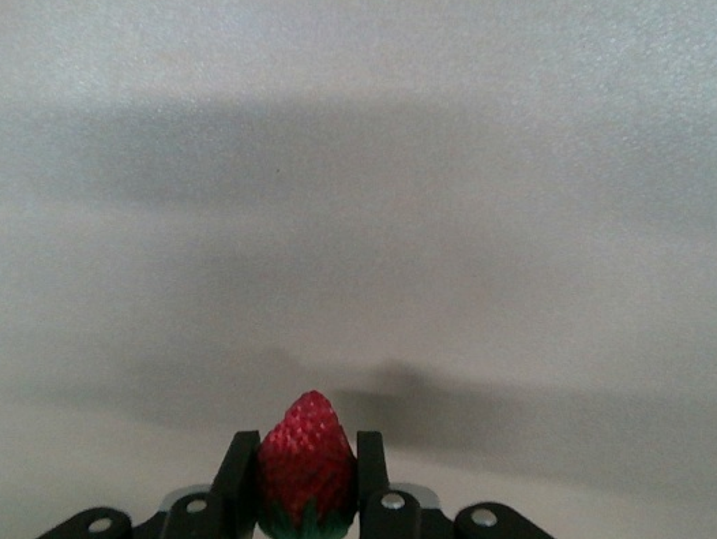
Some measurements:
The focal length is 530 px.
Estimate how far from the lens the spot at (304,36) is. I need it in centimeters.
15.1 centimeters

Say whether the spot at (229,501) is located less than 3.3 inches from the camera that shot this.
no

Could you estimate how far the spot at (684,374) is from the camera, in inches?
6.3 inches

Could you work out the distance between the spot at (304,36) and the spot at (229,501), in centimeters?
12.6 centimeters

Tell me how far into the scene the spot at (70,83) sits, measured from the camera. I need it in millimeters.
168 millimeters

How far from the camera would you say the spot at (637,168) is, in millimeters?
146 millimeters

